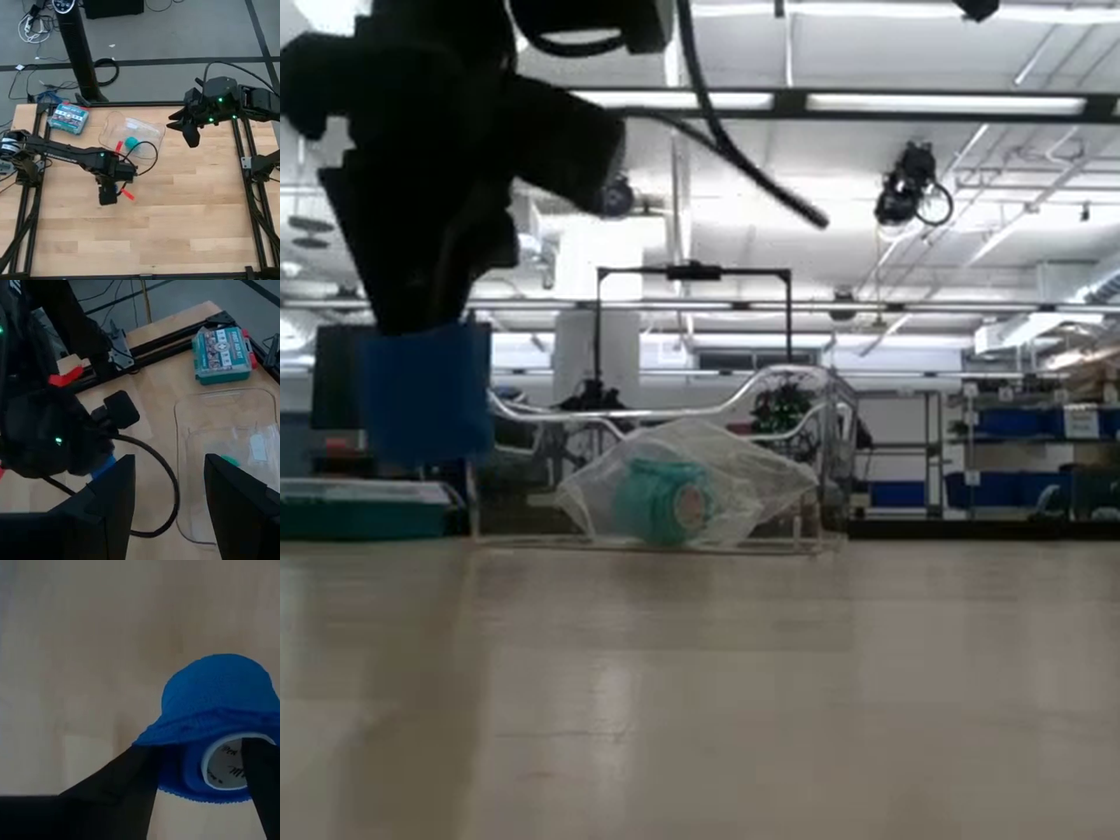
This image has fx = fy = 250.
**Question:** In which direction and by how much should the end effector translate sideways to align with the bandage seen at (226, 728) (centimetres)?
**Answer:** right 0.8 cm

